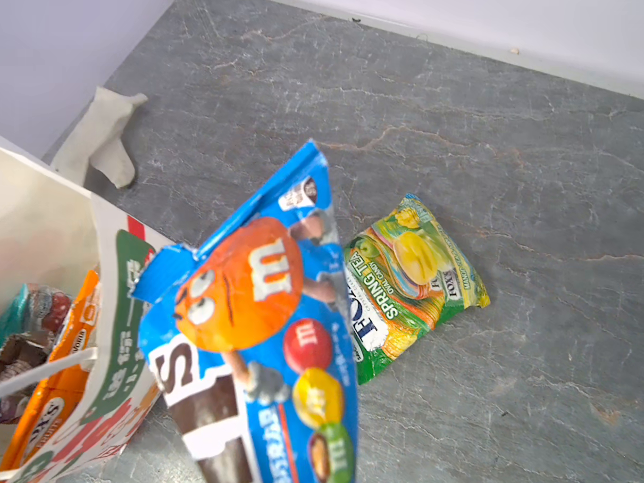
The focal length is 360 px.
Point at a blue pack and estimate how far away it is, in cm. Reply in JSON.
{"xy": [242, 336], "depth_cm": 7.3}
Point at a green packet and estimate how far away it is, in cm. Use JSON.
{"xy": [412, 279], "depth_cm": 32.8}
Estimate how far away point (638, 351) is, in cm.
30.6
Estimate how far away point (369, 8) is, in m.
0.516
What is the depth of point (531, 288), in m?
0.343
